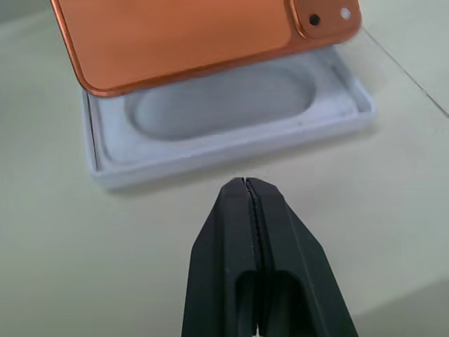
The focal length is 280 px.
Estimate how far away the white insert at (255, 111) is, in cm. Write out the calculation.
True size ≈ 21.2 cm
Edges: (87, 142), (365, 91)
Apparent size = √((365 - 87)² + (142 - 91)²) = 283 px
Distance from the camera = focal length × true size / apparent size = 280 × 21.2 / 283 = 21.0 cm
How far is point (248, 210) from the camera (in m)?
0.07
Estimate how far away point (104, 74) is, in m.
0.14
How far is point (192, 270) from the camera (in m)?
0.06
